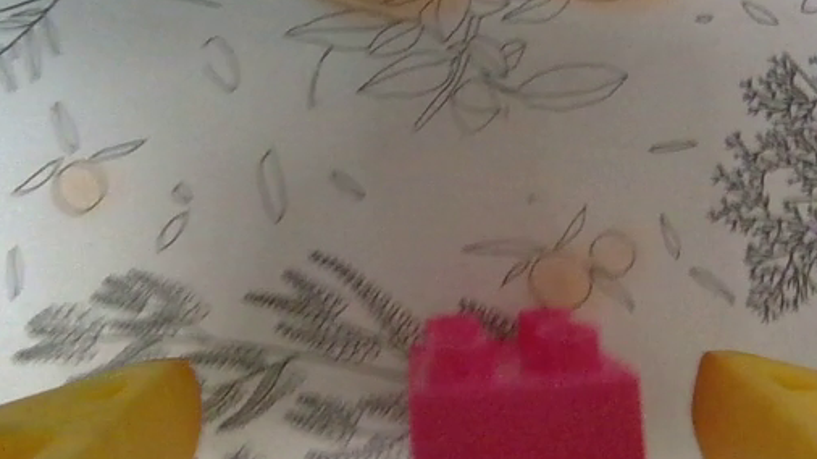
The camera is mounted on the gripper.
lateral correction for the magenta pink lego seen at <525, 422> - Right by 0.4in.
